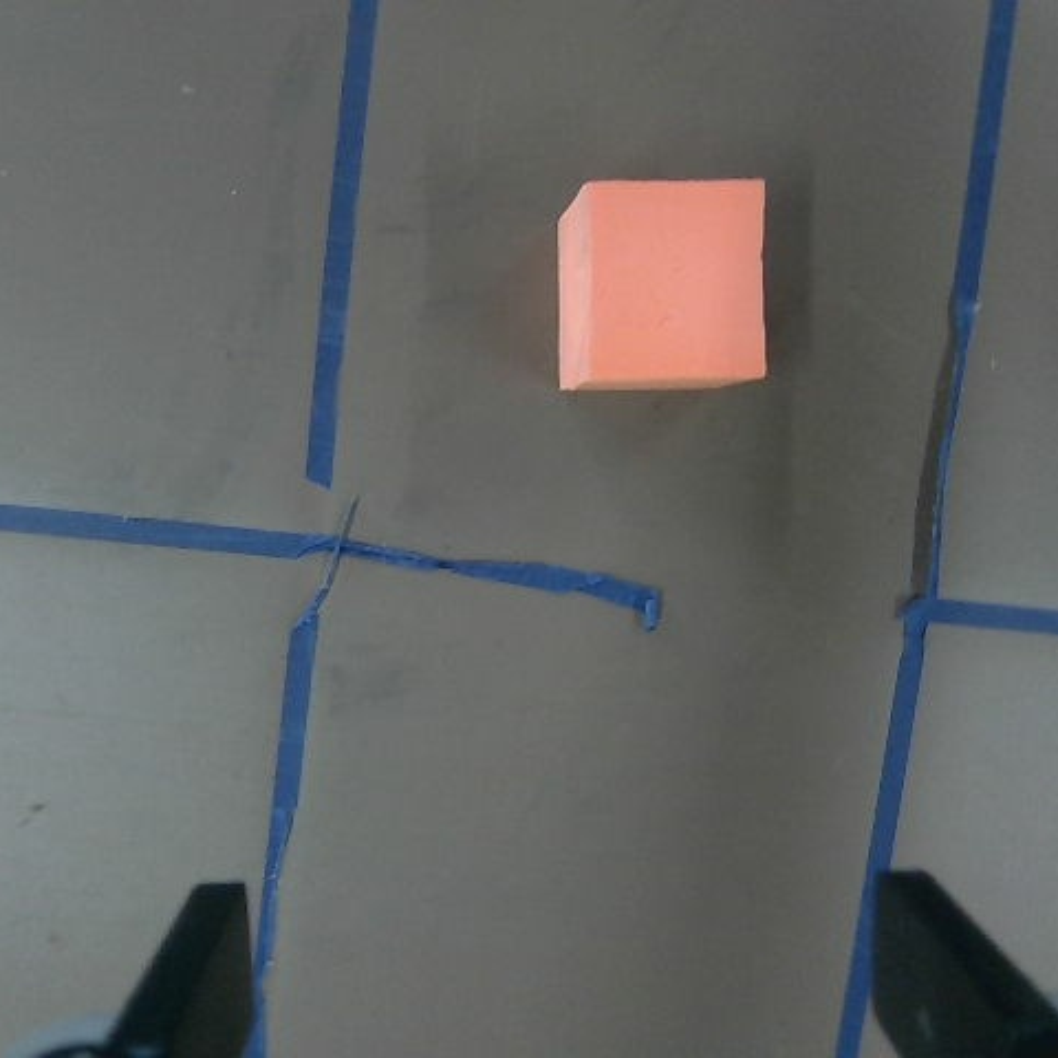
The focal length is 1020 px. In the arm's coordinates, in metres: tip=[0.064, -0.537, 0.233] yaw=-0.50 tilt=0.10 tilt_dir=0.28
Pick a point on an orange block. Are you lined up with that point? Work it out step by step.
Orange block: at (657, 254)
Spot straight below the gripper: (474, 661)
Gap right in the image ≈ 0.058 m
Gap up in the image ≈ 0.139 m
Image right, in the arm's axes = (cos(yaw), sin(yaw)) = (cos(-0.50), sin(-0.50)) = (0.878, -0.479)
Image up, in the arm's axes = (-sin(yaw), cos(yaw)) = (0.479, 0.878)
Move = gap right × image right + gap up × image up = 0.058 × (0.878, -0.479) + 0.139 × (0.479, 0.878) = (0.118, 0.094) m
Target = tip + move = (0.064, -0.537) + (0.118, 0.094) = (0.182, -0.443) m
Length of the move = √(0.118² + 0.094²) = 0.151 m
Lined up (within 0.02 m)? 0.151 ≥ 0.02, so no
